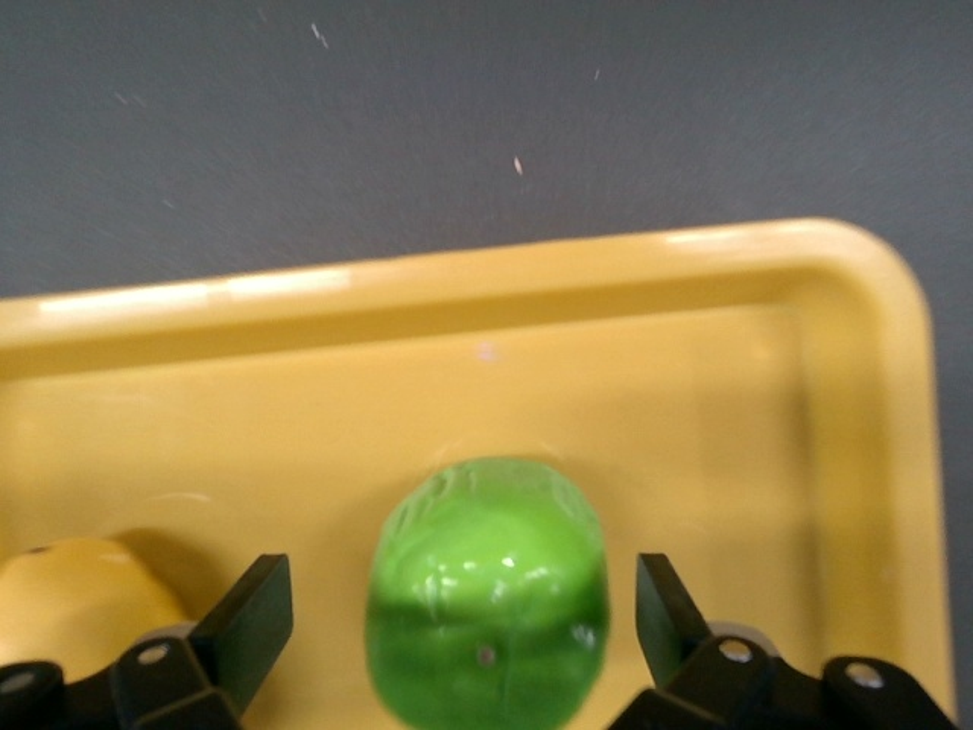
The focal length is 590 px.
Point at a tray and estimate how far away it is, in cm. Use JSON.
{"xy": [455, 303], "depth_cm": 17.9}
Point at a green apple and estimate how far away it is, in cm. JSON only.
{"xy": [487, 584], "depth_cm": 13.6}
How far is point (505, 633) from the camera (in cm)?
13.5
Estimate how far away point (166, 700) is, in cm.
9.4
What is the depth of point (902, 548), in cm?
17.9
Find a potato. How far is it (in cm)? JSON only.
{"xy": [78, 609], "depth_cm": 16.1}
